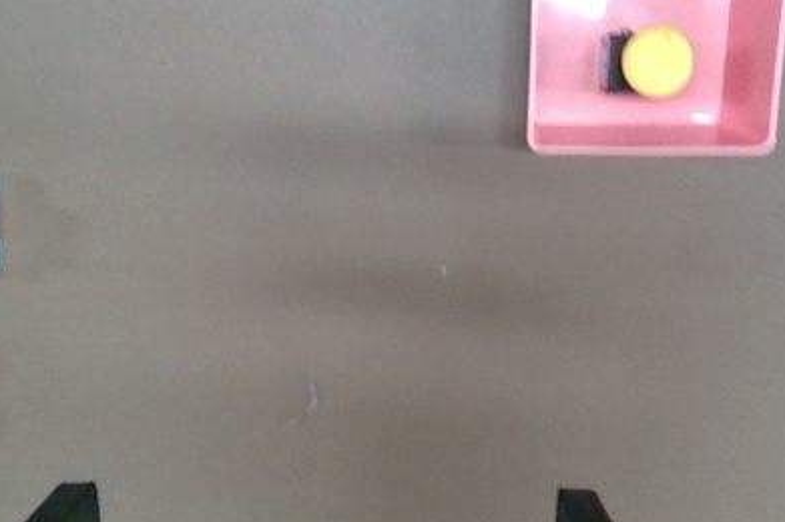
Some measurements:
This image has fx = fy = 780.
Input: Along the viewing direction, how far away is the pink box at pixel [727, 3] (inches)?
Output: 19.6 inches
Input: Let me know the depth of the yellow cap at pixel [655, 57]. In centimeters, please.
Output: 43.4 centimeters
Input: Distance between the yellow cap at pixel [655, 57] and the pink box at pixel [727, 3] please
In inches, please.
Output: 4.2 inches
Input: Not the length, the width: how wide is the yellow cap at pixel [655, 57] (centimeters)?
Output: 3.8 centimeters
